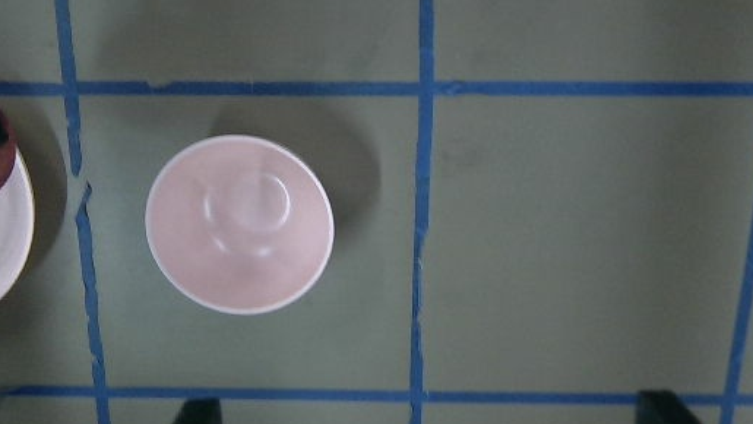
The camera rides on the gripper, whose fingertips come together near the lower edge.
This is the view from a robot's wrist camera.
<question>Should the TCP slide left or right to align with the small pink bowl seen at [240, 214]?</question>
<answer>left</answer>
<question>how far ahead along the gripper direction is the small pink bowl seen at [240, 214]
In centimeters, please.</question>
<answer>32.6 cm</answer>
